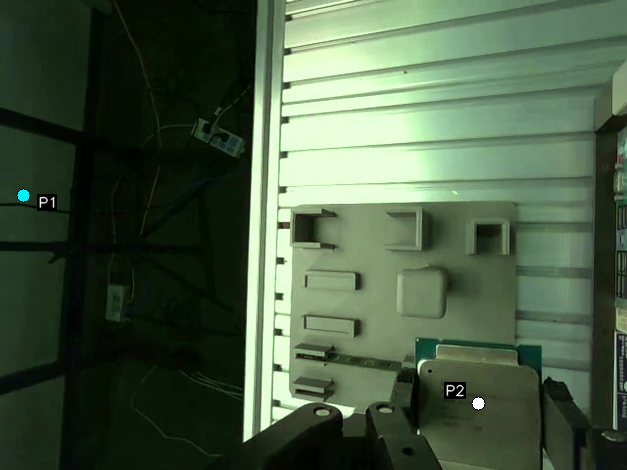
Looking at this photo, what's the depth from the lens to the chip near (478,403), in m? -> 0.15 m.
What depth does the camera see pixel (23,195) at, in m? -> 1.34 m.
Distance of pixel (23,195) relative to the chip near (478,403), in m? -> 1.62 m.
